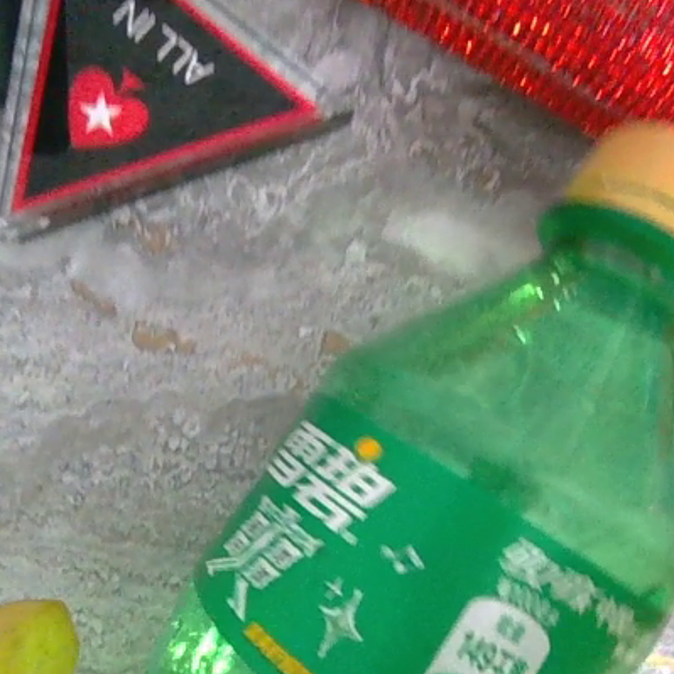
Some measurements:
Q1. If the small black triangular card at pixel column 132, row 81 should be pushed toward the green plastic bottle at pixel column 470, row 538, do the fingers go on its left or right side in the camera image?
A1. Left.

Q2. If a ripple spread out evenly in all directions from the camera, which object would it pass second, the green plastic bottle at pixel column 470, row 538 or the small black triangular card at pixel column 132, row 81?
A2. The small black triangular card.

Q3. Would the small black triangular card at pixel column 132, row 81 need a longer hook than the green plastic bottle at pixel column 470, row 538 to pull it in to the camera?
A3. Yes.

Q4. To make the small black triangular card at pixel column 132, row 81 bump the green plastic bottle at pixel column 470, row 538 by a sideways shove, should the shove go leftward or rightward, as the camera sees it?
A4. Rightward.

